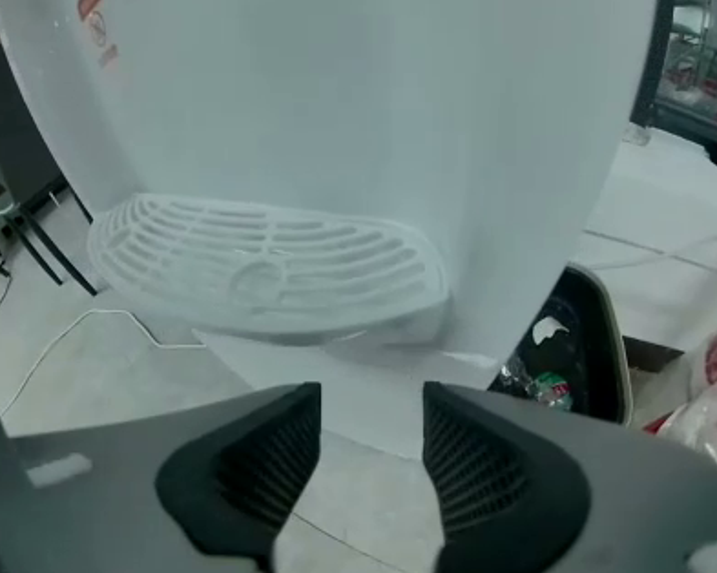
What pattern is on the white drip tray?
Curved slots around a small circle

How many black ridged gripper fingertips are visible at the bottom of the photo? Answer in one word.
Two

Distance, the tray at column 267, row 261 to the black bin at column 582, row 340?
Approx. 45.0 centimetres.

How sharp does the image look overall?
Somewhat soft and blurry

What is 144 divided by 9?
144 divided by 9 is 16.

